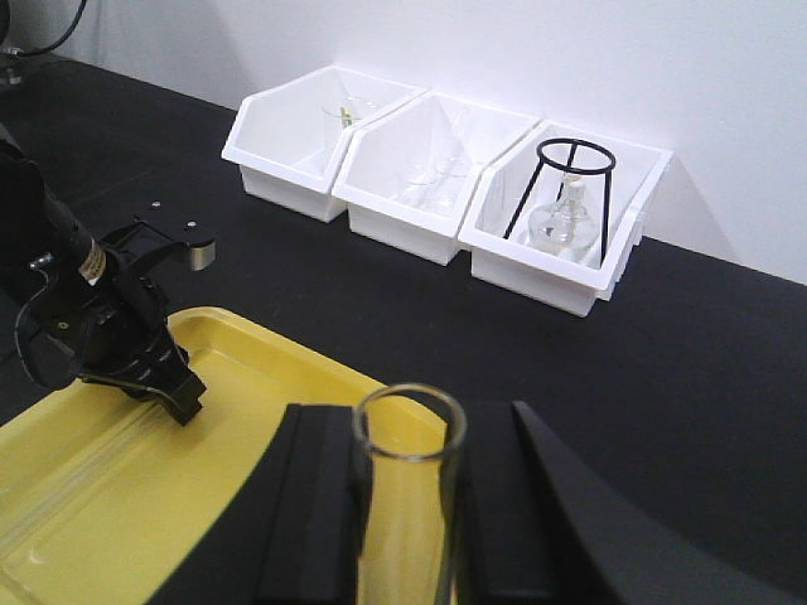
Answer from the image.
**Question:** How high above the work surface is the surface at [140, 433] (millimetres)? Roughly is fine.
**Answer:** 0 millimetres.

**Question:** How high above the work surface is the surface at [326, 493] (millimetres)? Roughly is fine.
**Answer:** 305 millimetres.

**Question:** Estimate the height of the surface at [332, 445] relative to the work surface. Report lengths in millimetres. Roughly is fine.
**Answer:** 300 millimetres.

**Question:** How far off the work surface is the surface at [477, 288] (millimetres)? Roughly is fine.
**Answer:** 0 millimetres.

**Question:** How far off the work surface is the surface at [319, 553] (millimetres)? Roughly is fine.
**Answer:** 310 millimetres.

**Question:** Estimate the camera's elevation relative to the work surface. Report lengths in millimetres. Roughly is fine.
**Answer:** 385 millimetres.

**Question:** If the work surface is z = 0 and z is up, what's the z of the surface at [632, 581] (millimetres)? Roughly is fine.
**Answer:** 323 millimetres.

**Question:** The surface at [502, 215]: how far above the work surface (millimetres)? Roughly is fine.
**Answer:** 56 millimetres.

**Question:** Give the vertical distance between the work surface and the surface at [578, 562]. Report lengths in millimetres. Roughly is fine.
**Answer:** 317 millimetres.

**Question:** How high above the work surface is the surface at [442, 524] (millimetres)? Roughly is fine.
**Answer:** 298 millimetres.

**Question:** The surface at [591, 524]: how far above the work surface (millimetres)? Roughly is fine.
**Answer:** 318 millimetres.

